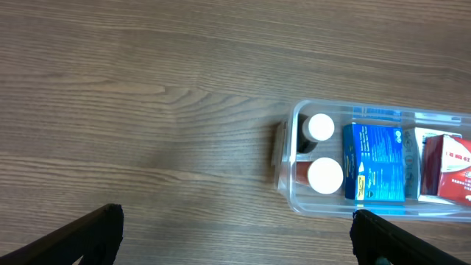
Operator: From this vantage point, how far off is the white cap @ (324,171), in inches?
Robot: Depth: 9.0 inches.
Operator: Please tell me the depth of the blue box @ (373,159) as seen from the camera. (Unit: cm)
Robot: It's 34.7 centimeters away.
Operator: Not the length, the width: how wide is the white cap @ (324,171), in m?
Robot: Roughly 0.033 meters.
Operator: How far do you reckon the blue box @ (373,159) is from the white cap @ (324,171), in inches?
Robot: They're about 6.5 inches apart.
